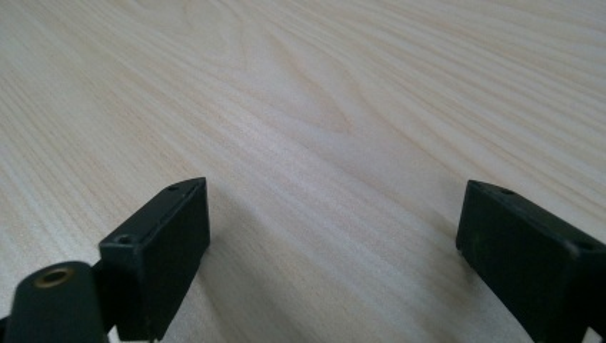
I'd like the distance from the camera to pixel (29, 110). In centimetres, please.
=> 12.9
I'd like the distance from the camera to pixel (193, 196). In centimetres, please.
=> 7.9
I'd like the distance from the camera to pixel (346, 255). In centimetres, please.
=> 10.0
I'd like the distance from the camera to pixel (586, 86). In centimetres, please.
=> 13.3
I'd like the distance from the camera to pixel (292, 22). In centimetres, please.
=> 15.4
